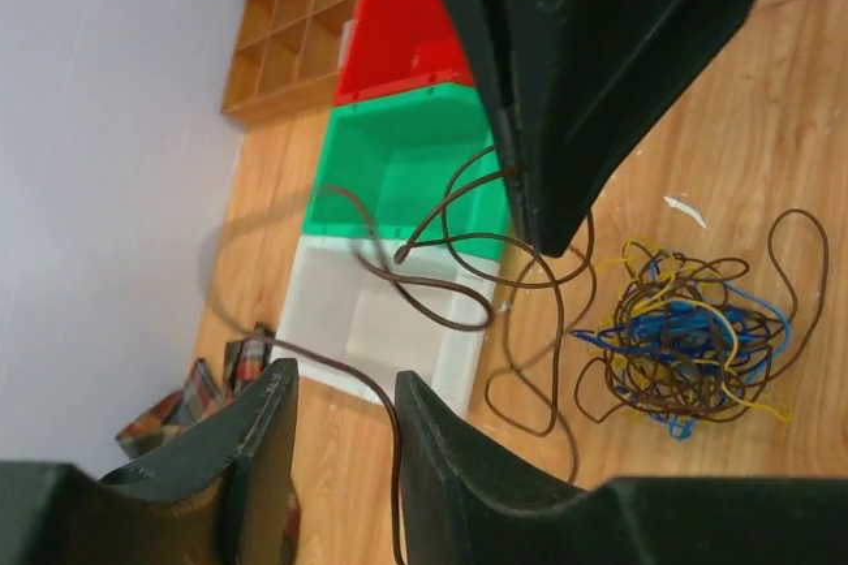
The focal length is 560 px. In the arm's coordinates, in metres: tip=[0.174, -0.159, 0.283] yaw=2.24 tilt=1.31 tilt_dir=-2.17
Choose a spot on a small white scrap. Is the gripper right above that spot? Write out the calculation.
Small white scrap: at (676, 203)
Spot straight below the gripper: (693, 436)
Gap right in the picture ~ 0.011 m (measured in the arm's xy plane; from this camera angle, the point appears left of the landing spot)
Gap up in the picture ~ 0.144 m
Picture right, in the arm's axes = (cos(yaw), sin(yaw)) = (cos(2.24), sin(2.24)) = (-0.620, 0.784)
Picture up, in the arm's axes = (-sin(yaw), cos(yaw)) = (-0.784, -0.620)
Move = gap right * picture right + gap up * picture up = 0.011 * (-0.620, 0.784) + 0.144 * (-0.784, -0.620) = (-0.120, -0.081) m
New position = tip + move = (0.174, -0.159) + (-0.120, -0.081) = (0.054, -0.240) m
Distance to move = sqrt((-0.120)**2 + (-0.081)**2) = 0.145 m
Lined up (within 0.02 m)? 0.145 >= 0.02, so no
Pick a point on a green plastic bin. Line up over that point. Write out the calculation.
Green plastic bin: at (404, 137)
Spot straight below the gripper: (693, 436)
Gap right in the picture ~ -0.190 m
Gap up in the picture ~ 0.274 m
Picture right, in the arm's axes = (cos(yaw), sin(yaw)) = (cos(2.24), sin(2.24)) = (-0.620, 0.784)
Picture up, in the arm's axes = (-sin(yaw), cos(yaw)) = (-0.784, -0.620)
Move = gap right * picture right + gap up * picture up = -0.190 * (-0.620, 0.784) + 0.274 * (-0.784, -0.620) = (-0.097, -0.319) m
New position = tip + move = (0.174, -0.159) + (-0.097, -0.319) = (0.077, -0.478) m
Distance to move = sqrt((-0.097)**2 + (-0.319)**2) = 0.333 m
Already lined up (within 0.02 m)? 0.333 >= 0.02, so no
